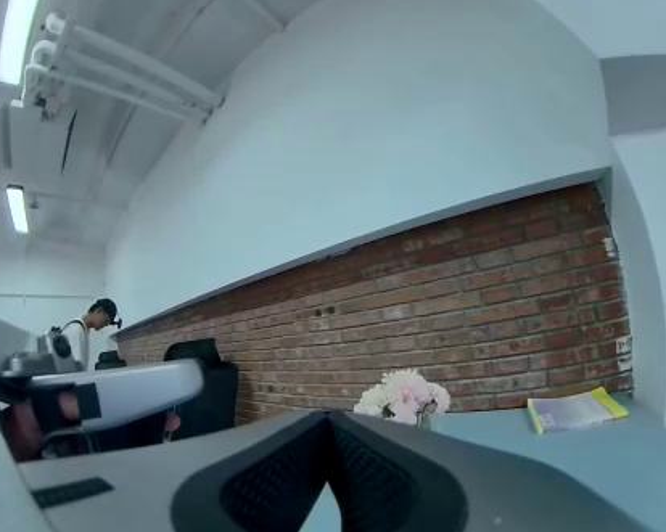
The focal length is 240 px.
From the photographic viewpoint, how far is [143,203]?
2382 millimetres

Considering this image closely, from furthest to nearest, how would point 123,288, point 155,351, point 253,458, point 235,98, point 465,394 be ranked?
point 123,288 > point 155,351 > point 235,98 > point 465,394 > point 253,458

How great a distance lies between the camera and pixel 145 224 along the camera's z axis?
2.225m

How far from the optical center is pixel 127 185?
8.409 feet

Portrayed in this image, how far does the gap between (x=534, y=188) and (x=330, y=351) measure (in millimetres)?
954

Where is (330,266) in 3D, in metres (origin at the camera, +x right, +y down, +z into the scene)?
(-0.011, -0.001, 1.060)

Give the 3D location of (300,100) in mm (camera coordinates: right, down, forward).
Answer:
(-162, -835, 1110)

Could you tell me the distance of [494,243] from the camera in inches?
28.45

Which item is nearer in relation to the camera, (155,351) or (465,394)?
(465,394)

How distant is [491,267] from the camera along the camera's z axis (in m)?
0.720

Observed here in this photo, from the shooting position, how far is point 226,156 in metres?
1.416

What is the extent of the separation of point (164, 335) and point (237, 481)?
258.3cm

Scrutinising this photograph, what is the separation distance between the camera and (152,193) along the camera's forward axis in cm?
223.3

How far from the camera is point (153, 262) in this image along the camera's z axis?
1.946m

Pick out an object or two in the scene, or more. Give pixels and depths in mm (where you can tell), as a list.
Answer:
- yellow book [576, 410]
- pink flowers [401, 392]: 301 mm

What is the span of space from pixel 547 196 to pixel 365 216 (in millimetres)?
621

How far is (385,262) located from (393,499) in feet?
2.940

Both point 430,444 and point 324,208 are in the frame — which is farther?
point 324,208
